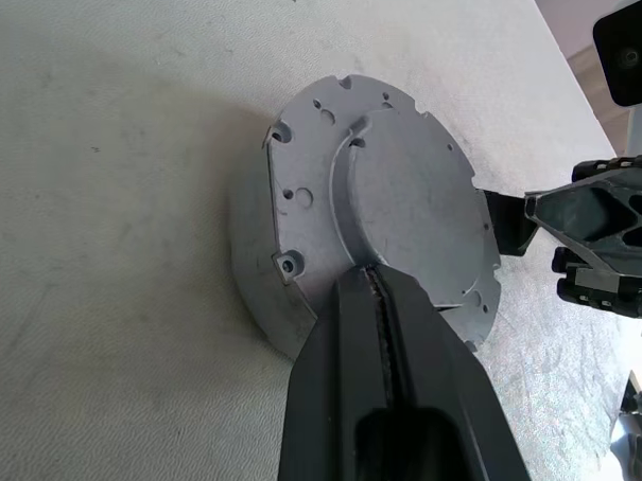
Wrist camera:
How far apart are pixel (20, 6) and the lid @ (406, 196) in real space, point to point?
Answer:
0.119 meters
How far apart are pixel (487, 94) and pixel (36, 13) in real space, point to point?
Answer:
0.278 meters
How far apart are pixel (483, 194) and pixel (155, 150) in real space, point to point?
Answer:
0.111 meters
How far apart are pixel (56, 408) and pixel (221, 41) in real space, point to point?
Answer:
0.131 meters
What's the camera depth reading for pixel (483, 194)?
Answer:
0.150 meters
